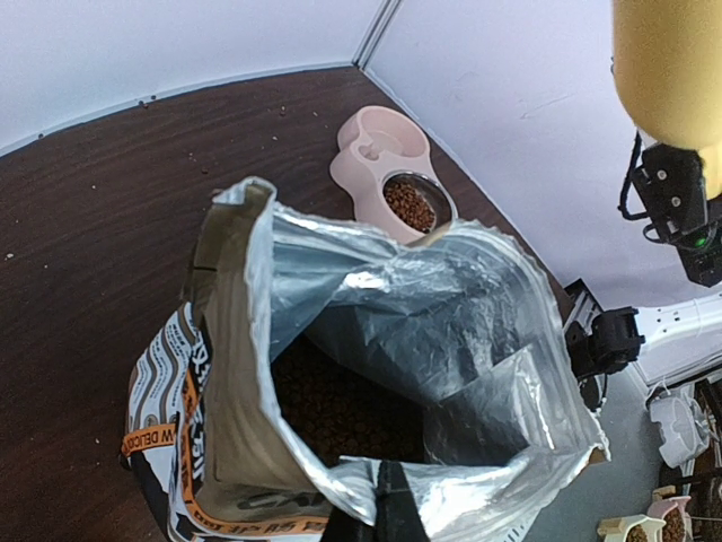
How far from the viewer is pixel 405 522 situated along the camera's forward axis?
6.4cm

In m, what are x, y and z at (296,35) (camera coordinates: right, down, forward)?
(-0.143, -0.473, 0.614)

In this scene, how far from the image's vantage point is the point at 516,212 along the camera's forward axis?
29.65 inches

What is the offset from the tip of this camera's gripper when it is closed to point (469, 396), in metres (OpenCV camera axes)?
(0.051, 0.007, 0.097)

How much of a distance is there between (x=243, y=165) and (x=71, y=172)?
24.5cm

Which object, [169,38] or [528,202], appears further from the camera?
[528,202]

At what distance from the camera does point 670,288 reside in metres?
0.590

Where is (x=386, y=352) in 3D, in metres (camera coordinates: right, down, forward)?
(0.009, 0.041, 0.220)

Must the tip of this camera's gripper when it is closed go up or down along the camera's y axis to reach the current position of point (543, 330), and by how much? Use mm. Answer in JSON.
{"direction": "up", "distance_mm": 31}

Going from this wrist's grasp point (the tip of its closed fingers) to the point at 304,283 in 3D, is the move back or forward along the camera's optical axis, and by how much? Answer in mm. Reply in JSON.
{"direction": "forward", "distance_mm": 53}

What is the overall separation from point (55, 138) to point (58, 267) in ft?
0.727

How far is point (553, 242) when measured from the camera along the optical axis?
2.386 feet

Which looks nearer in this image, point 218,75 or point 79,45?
point 79,45

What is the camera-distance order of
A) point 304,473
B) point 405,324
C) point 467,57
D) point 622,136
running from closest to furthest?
point 304,473 < point 405,324 < point 622,136 < point 467,57

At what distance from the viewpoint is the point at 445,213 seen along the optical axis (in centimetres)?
56.1

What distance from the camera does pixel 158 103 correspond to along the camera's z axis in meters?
0.489

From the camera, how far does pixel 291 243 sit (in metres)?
0.126

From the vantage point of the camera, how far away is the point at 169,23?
0.416 m

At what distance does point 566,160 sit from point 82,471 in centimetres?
84.6

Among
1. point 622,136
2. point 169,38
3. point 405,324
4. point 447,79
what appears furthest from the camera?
point 447,79

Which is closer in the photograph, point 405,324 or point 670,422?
point 405,324

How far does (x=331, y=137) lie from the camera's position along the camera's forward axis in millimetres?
605

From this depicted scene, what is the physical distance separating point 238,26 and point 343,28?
25.9 centimetres

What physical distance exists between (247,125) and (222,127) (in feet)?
0.133

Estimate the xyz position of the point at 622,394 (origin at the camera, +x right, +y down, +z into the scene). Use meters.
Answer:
(0.499, 0.222, 0.620)

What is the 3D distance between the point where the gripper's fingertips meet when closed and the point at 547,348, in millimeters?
103

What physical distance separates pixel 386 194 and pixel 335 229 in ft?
1.394
